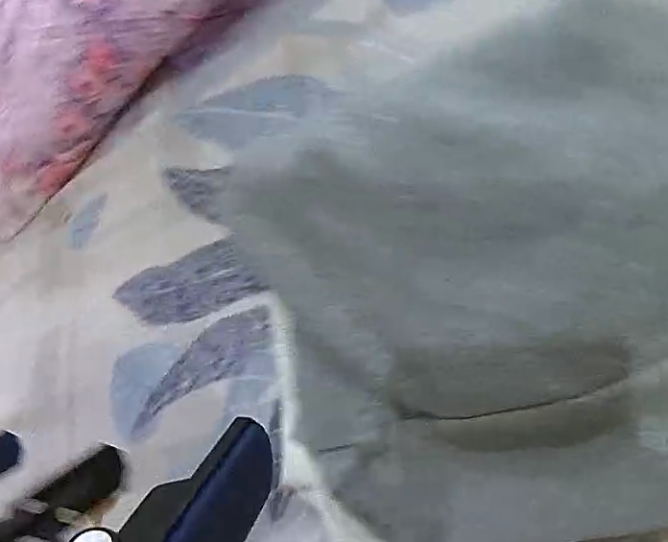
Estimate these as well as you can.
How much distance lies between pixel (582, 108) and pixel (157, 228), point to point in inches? 19.0
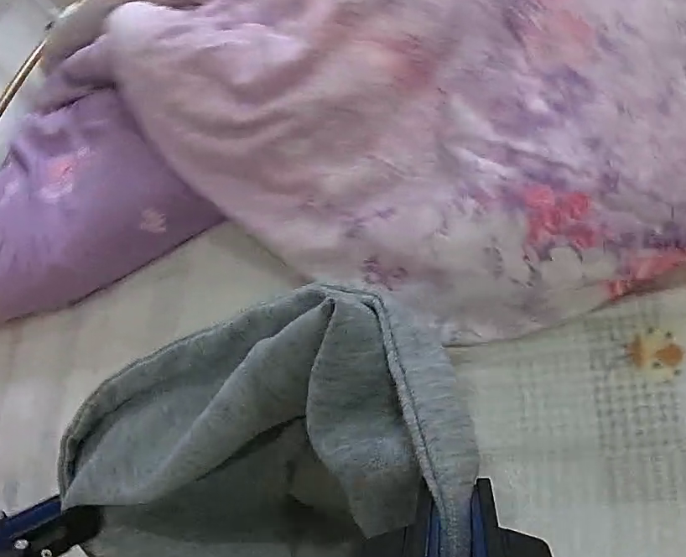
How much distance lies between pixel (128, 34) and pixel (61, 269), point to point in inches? 12.7
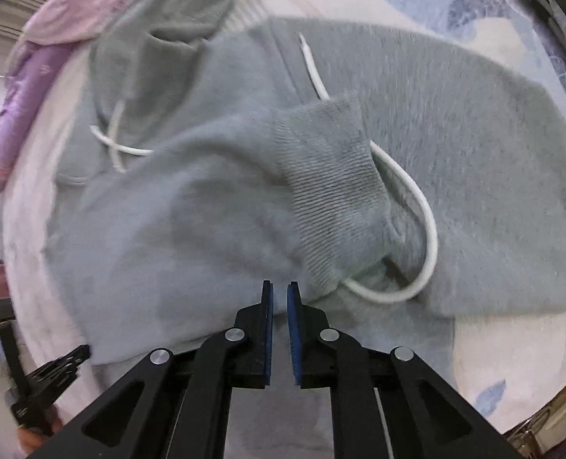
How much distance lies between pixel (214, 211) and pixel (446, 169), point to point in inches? 6.2
